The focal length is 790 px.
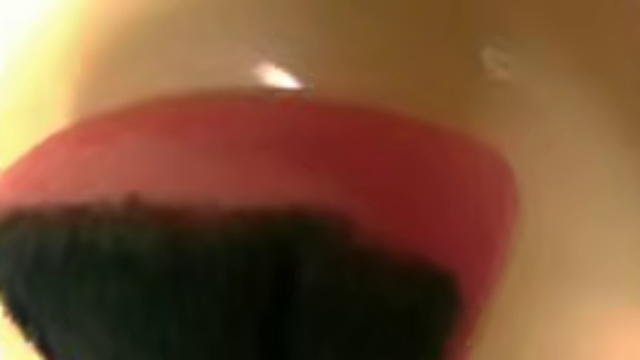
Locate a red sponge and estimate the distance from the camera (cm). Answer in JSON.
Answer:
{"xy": [261, 156], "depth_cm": 9.6}

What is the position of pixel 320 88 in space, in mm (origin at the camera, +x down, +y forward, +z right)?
(-10, 95, 0)

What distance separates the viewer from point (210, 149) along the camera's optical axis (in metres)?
0.096

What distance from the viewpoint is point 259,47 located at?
9.5cm

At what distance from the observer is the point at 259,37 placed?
0.312 feet

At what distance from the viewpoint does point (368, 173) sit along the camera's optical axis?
3.79 inches

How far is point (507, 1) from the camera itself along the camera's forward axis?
0.298 ft

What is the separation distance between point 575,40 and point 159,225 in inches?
1.98

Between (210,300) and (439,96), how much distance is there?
35 millimetres

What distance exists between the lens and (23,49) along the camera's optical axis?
0.319ft

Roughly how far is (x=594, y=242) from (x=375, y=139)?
0.093ft

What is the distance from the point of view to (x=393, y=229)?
97 mm

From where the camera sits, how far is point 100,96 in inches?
3.88

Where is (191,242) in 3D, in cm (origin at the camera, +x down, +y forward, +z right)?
(0.7, 9.1, -1.5)

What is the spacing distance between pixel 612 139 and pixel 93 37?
2.42 inches
